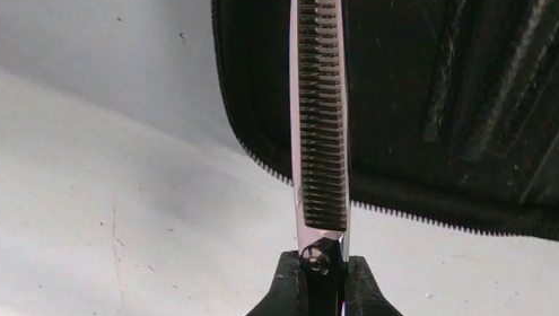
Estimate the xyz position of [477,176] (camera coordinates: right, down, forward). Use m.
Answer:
(0.058, 0.005, 0.136)

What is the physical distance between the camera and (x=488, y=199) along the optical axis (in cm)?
14.1

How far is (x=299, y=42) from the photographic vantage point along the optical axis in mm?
97

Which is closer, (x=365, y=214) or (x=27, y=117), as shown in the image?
(x=365, y=214)

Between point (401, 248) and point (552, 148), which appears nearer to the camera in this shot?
point (552, 148)

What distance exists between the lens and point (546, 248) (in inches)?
6.18

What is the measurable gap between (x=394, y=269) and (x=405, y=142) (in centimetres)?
7.2

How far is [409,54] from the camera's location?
4.71 inches

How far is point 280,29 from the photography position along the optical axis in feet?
0.42

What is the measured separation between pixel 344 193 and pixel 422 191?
0.05m

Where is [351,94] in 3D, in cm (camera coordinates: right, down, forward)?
(2.0, -1.7, 13.3)

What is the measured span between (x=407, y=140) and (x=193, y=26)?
6.9 centimetres

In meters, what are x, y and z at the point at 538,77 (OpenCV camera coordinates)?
(0.063, -0.020, 0.113)

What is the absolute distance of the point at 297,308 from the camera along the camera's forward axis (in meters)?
0.09

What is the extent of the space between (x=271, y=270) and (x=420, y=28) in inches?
5.26

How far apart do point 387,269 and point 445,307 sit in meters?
0.03

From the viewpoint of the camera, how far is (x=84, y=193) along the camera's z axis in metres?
0.22

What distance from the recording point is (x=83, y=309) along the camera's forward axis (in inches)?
11.86

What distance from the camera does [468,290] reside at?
0.18m

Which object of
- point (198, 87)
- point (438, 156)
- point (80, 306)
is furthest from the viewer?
point (80, 306)

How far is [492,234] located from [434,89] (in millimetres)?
58

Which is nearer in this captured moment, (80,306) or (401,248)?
(401,248)

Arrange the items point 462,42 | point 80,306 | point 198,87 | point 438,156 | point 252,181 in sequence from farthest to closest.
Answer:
point 80,306, point 252,181, point 198,87, point 438,156, point 462,42
